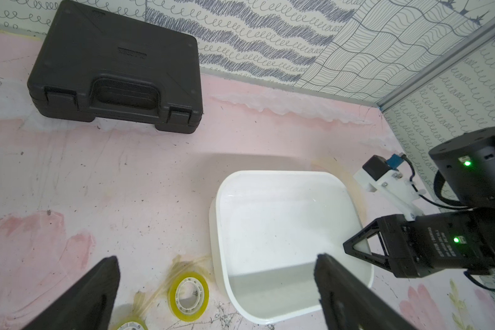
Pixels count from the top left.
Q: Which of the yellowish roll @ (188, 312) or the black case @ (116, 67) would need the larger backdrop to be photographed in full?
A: The black case
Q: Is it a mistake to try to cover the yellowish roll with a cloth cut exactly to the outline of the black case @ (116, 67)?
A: No
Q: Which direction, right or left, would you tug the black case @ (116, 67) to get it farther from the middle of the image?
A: Left
